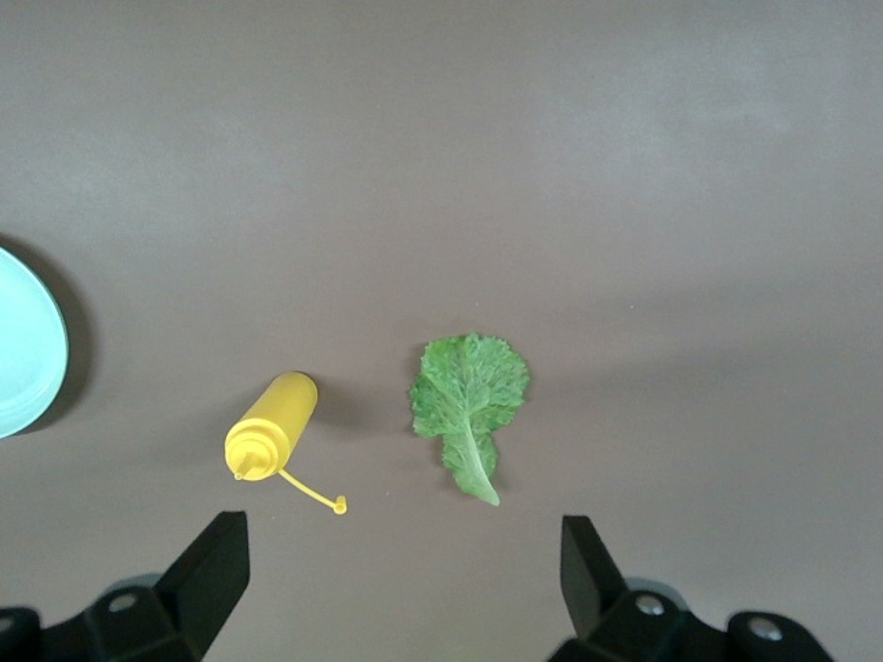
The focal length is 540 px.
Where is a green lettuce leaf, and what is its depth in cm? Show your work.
Location: (467, 392)
Edge pixels: (449, 467), (482, 336)
Apparent span = sqrt((482 - 449)^2 + (467 - 336)^2) = 135 px
True span: about 13.7 cm
Distance = focal length * true span / apparent span = 540 * 13.7 / 135 = 54.8 cm
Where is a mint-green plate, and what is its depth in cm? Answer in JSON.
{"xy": [32, 324], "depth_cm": 48.7}
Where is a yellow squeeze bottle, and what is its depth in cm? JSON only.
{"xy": [258, 444], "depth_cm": 38.0}
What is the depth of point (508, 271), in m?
0.518
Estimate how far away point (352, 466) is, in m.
0.550
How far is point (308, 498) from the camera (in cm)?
55.4
